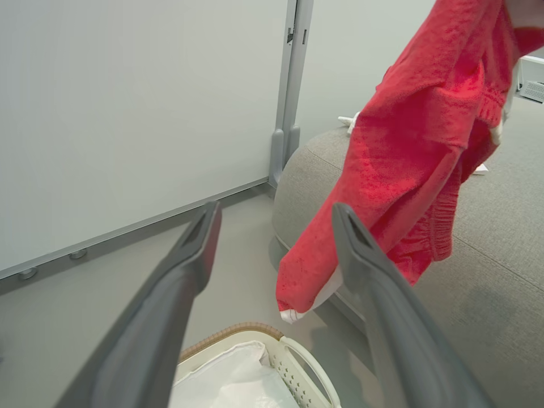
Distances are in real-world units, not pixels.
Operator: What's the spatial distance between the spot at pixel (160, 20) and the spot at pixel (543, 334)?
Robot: 71.2 centimeters.
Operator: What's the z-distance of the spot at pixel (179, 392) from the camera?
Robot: 37.9 centimeters.
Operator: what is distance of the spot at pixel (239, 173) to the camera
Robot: 80.3 centimeters.
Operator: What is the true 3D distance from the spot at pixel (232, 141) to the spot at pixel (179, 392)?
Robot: 55.0 centimeters.
